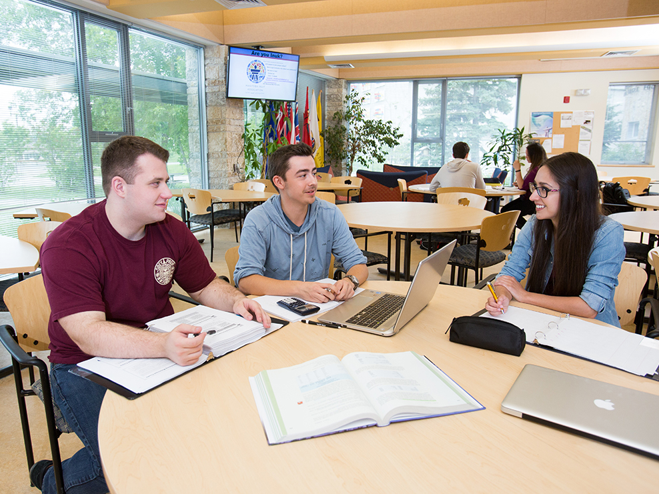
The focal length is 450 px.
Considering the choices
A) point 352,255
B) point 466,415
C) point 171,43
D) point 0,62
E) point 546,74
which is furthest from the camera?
point 546,74

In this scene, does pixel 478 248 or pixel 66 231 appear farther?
pixel 478 248

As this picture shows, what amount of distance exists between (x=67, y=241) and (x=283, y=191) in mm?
957

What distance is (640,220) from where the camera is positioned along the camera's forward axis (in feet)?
10.0

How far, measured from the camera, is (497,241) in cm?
322

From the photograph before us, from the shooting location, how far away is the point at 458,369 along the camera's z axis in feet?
3.55

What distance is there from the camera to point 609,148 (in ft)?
32.4

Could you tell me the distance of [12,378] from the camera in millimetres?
2552

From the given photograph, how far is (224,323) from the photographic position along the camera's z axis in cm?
132

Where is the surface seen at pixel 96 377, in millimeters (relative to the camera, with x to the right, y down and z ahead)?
(-538, 300, 1038)

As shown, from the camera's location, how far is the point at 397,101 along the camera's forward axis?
1053 cm

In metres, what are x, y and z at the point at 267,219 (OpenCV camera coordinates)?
(-0.28, -0.12, 2.02)

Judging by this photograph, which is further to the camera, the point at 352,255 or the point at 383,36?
the point at 383,36

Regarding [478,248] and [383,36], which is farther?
[383,36]

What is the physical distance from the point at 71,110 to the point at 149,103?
1232 millimetres

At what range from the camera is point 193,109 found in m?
6.70

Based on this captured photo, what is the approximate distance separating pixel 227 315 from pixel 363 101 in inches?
396

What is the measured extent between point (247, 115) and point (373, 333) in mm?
7102

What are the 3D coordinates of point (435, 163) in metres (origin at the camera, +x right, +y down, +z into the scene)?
(2.49, -1.97, 10.47)

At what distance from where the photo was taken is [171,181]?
6.29 metres

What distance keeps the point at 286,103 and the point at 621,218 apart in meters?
6.22

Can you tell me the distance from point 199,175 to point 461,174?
12.7 ft

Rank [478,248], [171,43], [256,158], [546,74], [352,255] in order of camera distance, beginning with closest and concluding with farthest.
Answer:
[352,255]
[478,248]
[171,43]
[256,158]
[546,74]
